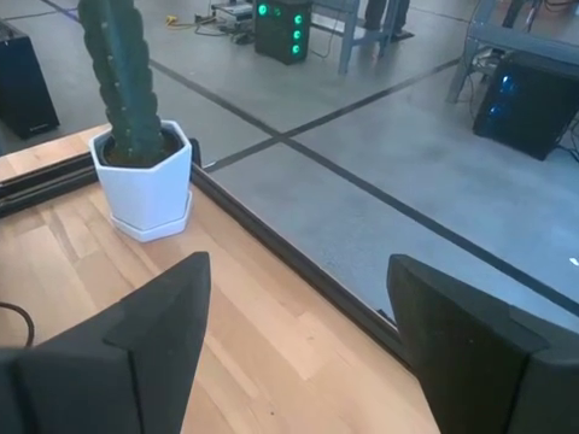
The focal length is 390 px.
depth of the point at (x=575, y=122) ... 252 cm
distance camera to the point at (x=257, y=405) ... 41 cm
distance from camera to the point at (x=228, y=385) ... 42 cm
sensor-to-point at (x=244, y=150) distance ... 234 cm
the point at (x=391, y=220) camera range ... 193 cm
